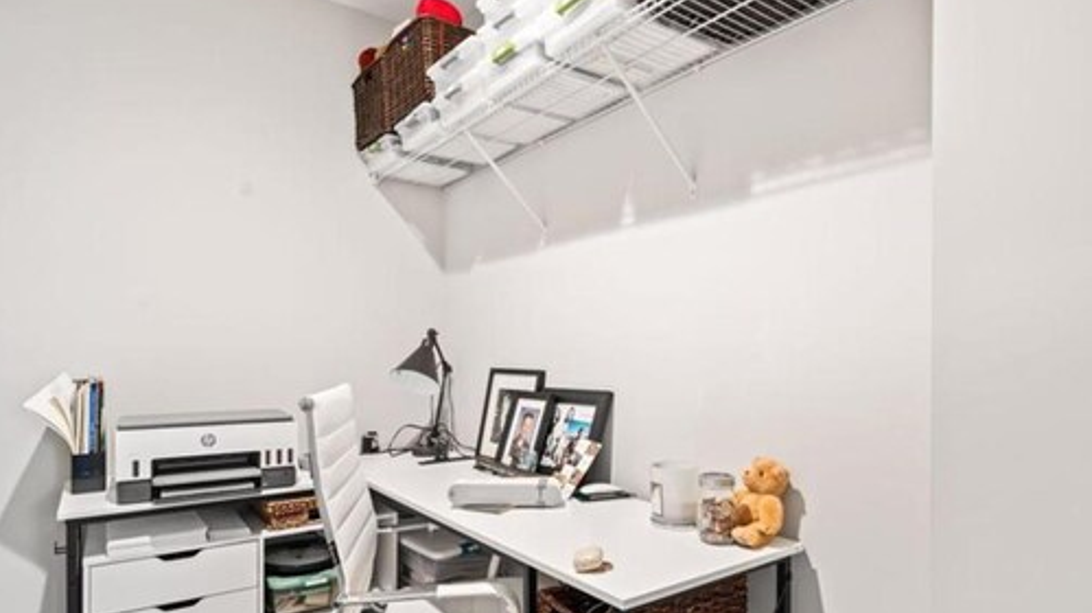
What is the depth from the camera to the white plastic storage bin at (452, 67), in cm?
204.3
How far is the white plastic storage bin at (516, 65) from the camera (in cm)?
176.9
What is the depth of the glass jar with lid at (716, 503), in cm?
144.3
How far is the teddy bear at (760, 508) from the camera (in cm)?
145.4
